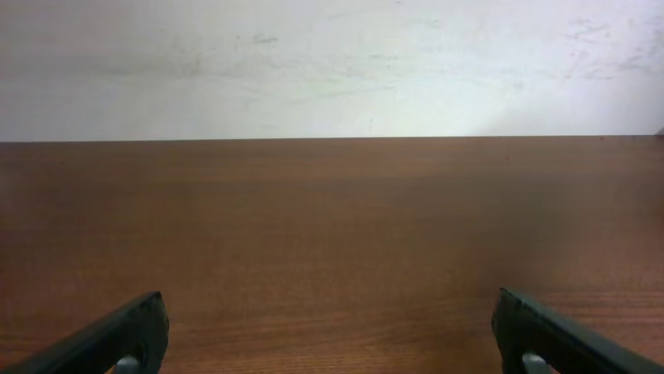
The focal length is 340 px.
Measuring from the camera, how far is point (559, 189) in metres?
0.493

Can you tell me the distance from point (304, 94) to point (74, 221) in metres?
0.380

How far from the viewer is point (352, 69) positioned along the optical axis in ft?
1.879

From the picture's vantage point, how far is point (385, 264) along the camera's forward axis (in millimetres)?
355

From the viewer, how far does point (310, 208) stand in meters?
0.439

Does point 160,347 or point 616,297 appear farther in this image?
point 616,297

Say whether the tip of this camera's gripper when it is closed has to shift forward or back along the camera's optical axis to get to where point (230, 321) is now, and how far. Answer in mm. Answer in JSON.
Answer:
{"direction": "forward", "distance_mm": 194}

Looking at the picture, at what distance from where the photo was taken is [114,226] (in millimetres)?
394

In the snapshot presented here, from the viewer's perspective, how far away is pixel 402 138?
637 mm

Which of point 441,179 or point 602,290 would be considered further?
point 441,179

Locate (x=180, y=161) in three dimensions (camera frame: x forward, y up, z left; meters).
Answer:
(0.541, 0.043, 0.247)

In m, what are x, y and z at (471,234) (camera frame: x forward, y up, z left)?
(0.401, -0.055, -0.165)

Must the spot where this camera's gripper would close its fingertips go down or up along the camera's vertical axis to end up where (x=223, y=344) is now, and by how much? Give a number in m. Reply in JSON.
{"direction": "down", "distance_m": 0.093}

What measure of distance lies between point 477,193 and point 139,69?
565 mm

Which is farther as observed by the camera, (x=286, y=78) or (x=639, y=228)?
(x=286, y=78)

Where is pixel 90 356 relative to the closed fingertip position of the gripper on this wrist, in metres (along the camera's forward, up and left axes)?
(-0.029, 0.000, 0.047)

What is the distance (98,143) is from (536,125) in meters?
0.815

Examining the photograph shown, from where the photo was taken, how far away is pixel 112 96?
1.849 ft

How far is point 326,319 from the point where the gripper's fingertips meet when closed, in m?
0.215

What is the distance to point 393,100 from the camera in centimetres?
60.6

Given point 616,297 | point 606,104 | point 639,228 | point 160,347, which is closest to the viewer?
point 160,347

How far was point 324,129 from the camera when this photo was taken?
624mm

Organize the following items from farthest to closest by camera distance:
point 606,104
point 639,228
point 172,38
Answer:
1. point 606,104
2. point 172,38
3. point 639,228

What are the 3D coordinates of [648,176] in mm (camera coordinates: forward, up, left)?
(535, 19, -506)

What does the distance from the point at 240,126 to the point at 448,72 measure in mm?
382

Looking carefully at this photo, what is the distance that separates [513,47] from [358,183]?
0.368 metres

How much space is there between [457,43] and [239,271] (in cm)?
49.9
